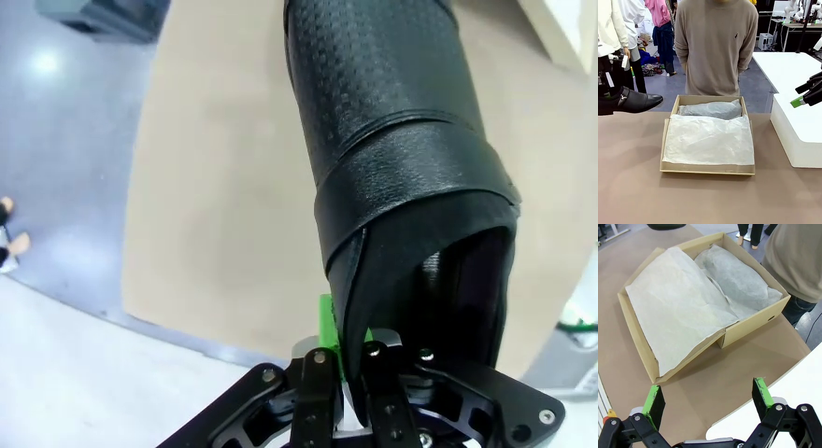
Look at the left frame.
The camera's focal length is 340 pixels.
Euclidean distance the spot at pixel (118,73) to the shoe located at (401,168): 135 cm.
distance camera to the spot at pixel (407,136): 10 cm.
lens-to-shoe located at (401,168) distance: 10 cm.
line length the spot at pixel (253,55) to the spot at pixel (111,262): 136 cm.
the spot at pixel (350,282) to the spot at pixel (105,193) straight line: 141 cm.
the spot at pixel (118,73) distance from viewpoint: 104 cm.
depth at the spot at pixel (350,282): 10 cm.
